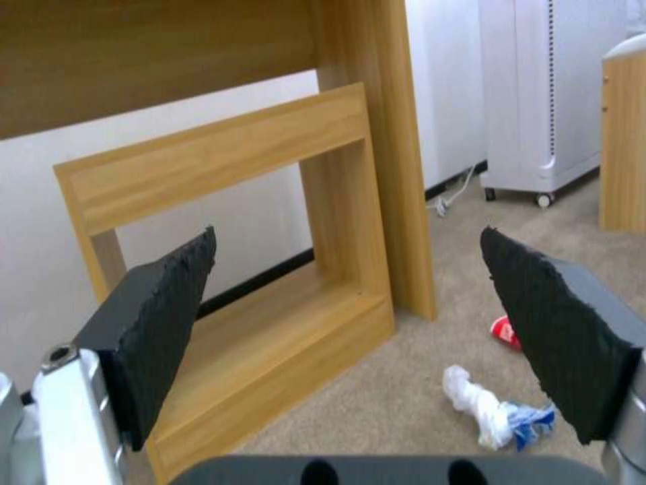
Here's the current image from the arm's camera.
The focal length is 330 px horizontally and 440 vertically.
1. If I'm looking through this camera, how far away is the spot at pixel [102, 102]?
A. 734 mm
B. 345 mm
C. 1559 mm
A
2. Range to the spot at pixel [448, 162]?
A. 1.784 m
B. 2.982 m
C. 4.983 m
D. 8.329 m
A
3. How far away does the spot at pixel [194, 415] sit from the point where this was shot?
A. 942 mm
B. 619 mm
B
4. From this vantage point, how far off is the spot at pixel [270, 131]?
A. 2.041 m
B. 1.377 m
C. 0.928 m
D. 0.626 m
D
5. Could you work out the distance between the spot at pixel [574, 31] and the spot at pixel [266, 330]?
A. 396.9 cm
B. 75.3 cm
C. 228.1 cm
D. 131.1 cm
D
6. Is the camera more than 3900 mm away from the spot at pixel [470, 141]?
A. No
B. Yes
A
